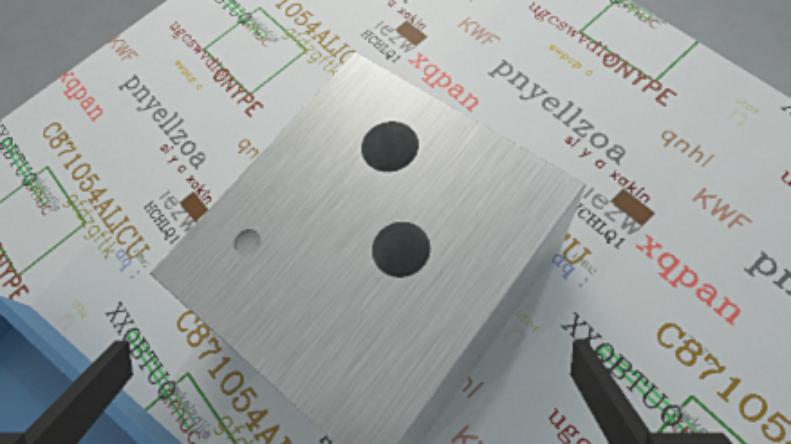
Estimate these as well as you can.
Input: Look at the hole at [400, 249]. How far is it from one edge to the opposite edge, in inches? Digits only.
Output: 0.9
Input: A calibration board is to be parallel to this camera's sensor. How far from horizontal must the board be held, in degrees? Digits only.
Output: 24
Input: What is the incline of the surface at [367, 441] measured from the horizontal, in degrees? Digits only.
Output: 0
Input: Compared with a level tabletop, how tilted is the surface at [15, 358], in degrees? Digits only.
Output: 0
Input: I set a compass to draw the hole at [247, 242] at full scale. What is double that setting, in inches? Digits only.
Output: 0.5
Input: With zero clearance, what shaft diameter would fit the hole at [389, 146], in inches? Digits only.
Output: 1.0
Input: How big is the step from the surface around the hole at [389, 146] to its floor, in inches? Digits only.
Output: 1.5
